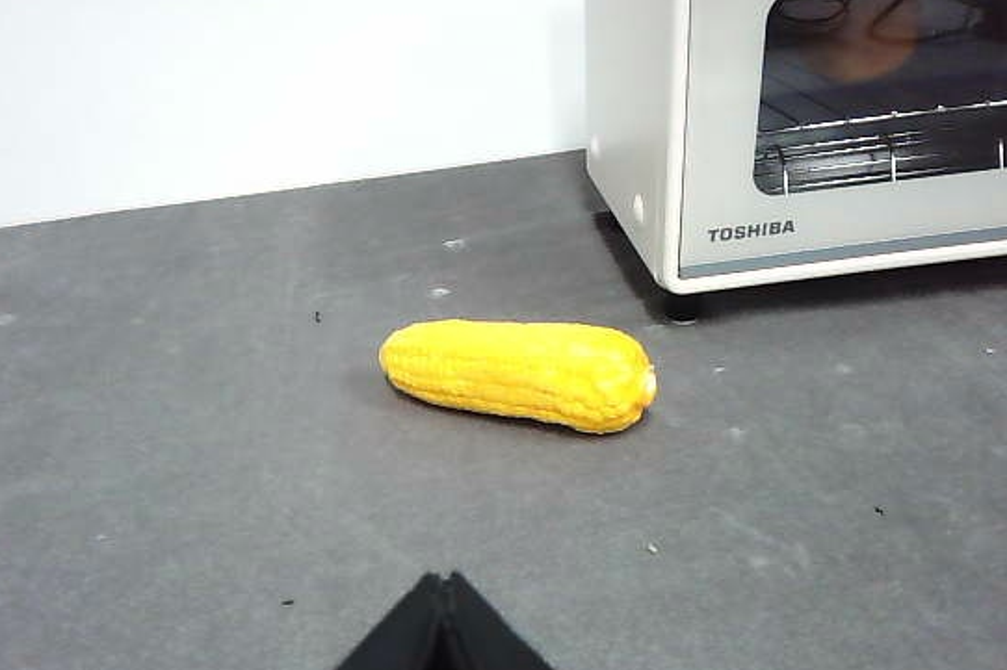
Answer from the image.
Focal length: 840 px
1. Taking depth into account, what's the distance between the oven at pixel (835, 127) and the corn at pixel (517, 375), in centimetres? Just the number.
18.1
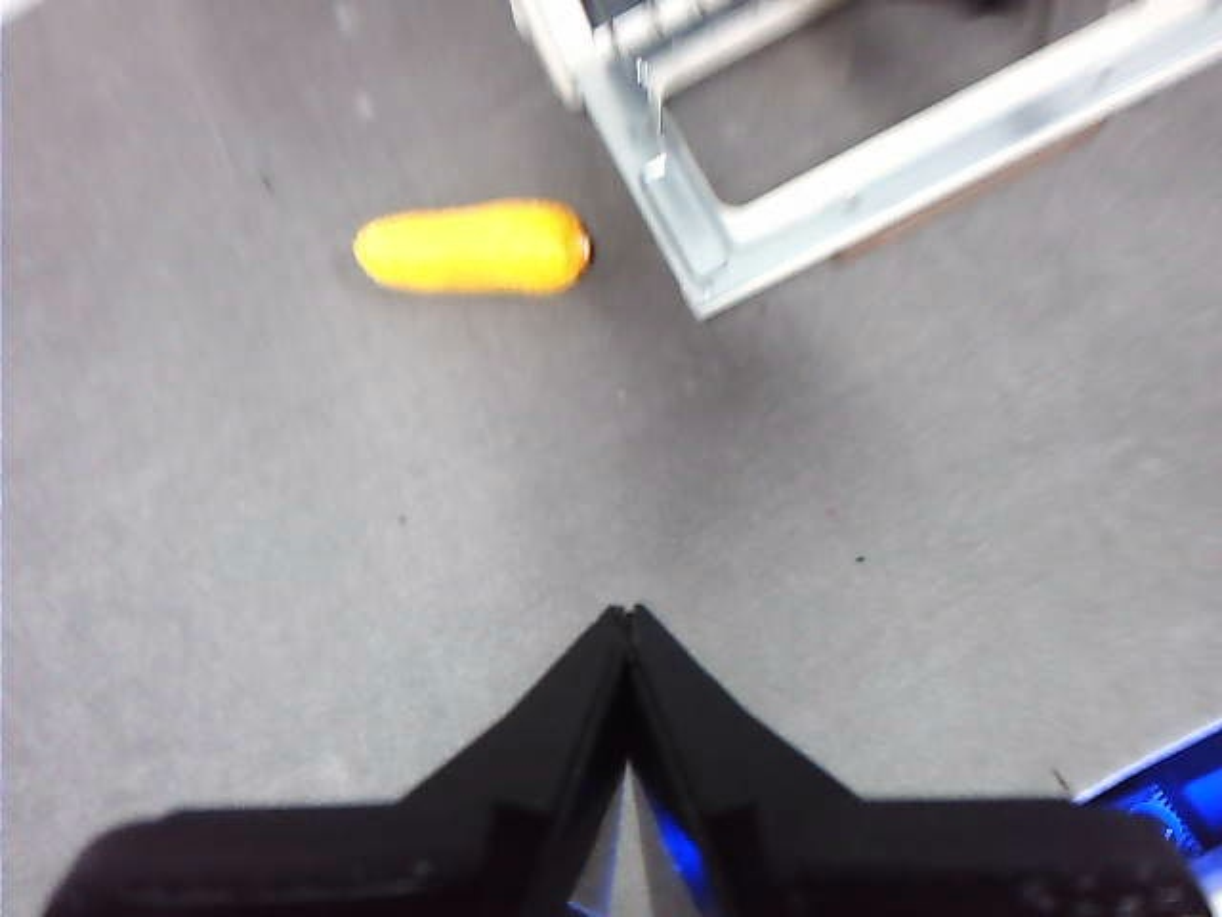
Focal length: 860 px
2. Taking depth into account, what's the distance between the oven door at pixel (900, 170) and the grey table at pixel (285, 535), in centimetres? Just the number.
36.6
